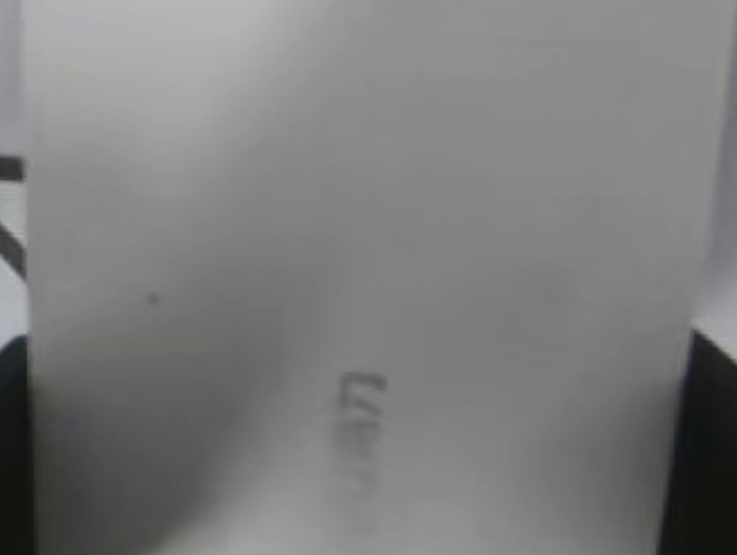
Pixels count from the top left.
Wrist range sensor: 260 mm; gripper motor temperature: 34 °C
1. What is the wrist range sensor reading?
260 mm
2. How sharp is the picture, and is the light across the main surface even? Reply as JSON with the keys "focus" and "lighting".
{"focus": "blurry", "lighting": "uneven, with lighter and darker patches"}
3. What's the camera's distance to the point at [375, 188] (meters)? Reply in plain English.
It's about 0.094 m away.
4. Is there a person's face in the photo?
No, there isn't.
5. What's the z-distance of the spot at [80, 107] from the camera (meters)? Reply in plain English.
Close to 0.092 m.
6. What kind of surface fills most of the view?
A plain, smooth grey surface
